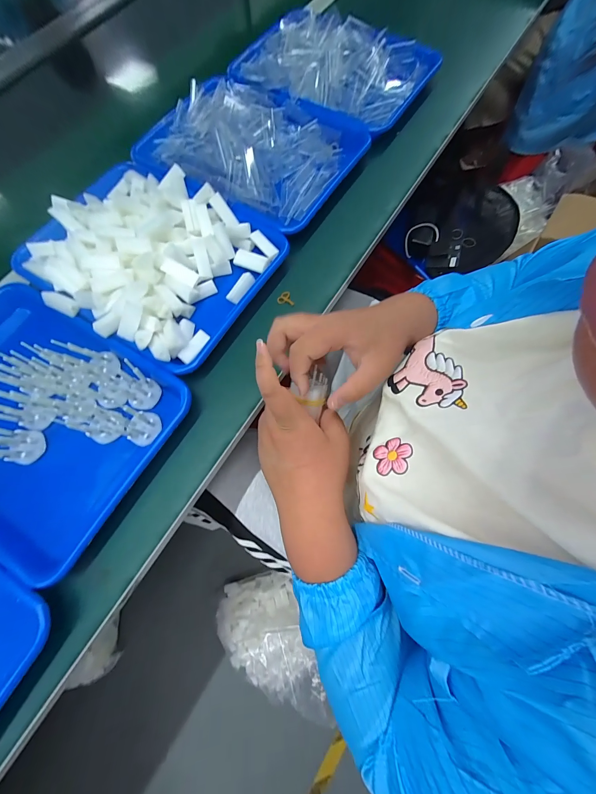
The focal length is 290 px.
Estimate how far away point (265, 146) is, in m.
0.43
